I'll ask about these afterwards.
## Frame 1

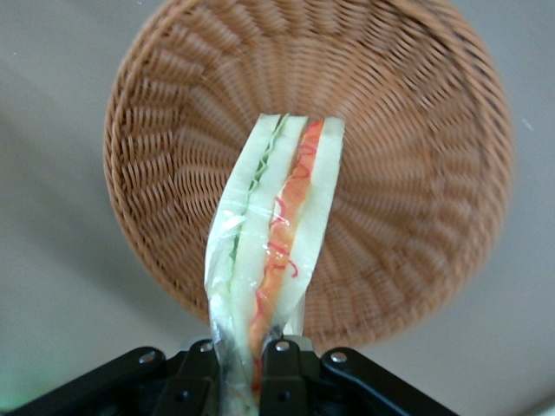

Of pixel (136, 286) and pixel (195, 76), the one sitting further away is pixel (136, 286).
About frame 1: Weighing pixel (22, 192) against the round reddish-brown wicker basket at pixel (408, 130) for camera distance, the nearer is the round reddish-brown wicker basket at pixel (408, 130).
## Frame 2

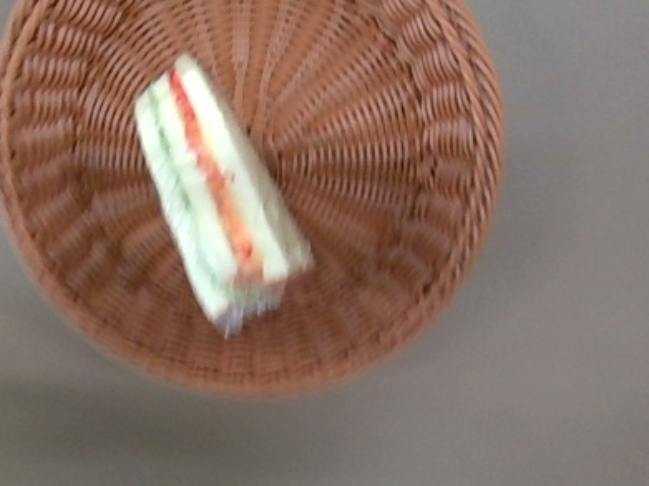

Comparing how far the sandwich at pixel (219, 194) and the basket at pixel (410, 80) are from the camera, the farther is the basket.
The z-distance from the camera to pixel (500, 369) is 48 cm.
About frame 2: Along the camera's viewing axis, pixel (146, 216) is 42 cm out.
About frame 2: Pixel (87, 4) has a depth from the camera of 36 cm.
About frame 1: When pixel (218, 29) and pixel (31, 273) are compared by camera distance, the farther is pixel (31, 273).
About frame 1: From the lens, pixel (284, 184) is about 15 cm away.
